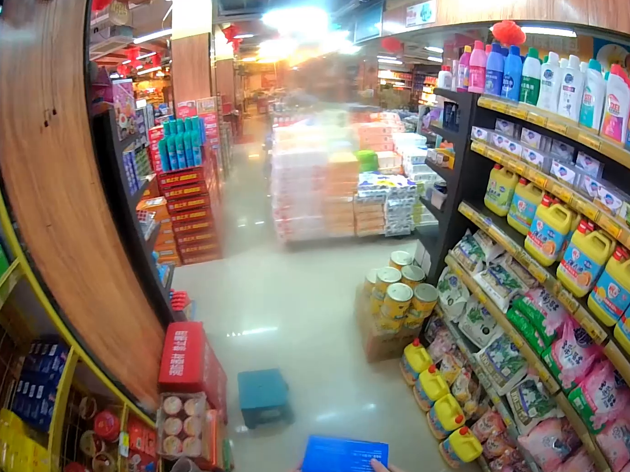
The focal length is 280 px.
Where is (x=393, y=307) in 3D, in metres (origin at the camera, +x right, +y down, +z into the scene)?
(0.432, 0.393, 1.467)

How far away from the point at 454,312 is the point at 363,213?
4.817 feet

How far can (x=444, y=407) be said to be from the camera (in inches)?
44.34

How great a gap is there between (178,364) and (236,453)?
582 mm

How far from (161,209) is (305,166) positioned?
1.365 m

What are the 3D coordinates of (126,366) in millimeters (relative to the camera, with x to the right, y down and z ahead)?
(-733, 482, 804)

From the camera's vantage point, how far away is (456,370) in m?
1.234

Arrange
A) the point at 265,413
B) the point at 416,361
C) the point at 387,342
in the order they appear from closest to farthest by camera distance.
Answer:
the point at 265,413
the point at 416,361
the point at 387,342

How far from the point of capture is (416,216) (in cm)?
272.7

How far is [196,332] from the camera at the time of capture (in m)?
1.226

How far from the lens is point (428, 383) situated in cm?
127.8

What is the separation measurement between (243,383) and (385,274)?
1007mm

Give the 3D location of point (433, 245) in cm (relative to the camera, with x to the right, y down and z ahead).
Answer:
(64.1, 4.8, 142.9)

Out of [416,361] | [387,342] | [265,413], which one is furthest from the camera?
[387,342]

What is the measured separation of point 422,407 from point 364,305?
2.455 ft

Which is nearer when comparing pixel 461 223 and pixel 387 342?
pixel 461 223

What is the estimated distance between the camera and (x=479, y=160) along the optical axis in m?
1.061

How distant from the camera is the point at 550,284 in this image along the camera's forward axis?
2.270ft

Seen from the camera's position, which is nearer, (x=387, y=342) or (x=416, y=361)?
(x=416, y=361)

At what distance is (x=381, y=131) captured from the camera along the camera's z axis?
2.716 meters

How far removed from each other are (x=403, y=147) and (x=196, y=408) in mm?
2768

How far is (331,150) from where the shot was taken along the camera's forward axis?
2.460 metres
